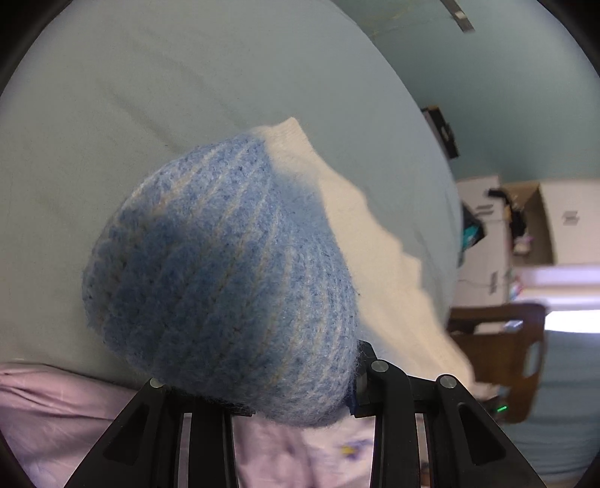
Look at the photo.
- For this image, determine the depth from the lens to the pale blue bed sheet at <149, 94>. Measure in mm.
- 165 mm
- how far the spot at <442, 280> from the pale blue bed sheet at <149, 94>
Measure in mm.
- 867 mm
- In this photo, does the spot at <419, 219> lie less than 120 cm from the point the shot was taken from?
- Yes
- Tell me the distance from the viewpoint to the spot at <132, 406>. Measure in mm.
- 43 mm
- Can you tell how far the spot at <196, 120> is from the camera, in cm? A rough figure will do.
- 21 cm
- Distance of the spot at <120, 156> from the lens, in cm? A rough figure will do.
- 16 cm
